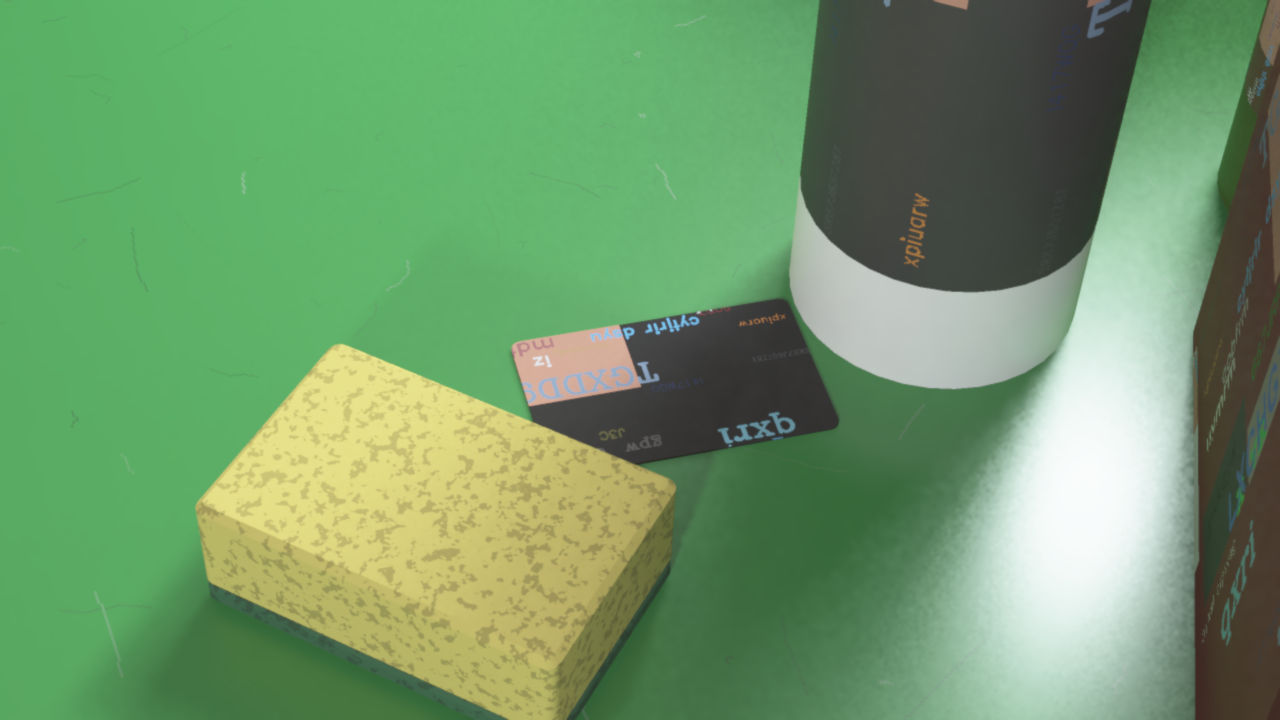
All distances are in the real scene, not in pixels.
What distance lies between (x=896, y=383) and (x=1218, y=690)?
147 millimetres

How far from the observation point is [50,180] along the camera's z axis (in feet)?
2.363

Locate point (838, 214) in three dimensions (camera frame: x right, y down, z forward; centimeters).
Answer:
(5.6, -4.1, 64.5)

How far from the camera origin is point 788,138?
0.746m

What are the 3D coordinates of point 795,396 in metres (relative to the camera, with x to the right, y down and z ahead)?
(0.045, 0.011, 0.666)

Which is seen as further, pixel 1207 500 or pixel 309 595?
pixel 1207 500

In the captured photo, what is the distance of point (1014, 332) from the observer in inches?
25.95

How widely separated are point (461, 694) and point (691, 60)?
0.274 meters

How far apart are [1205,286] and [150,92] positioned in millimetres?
345

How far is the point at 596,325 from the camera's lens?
26.95 inches

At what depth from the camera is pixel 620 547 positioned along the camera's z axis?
0.578 meters

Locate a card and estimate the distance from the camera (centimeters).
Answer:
[678, 383], 66.8 centimeters

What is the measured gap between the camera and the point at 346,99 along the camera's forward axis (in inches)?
29.60

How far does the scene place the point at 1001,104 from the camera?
1.943 ft

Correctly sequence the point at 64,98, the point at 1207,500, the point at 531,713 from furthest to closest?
the point at 64,98 → the point at 1207,500 → the point at 531,713

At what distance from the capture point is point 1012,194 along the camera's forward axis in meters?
0.616

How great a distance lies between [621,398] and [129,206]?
0.565 ft

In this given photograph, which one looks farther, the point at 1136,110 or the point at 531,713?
the point at 1136,110
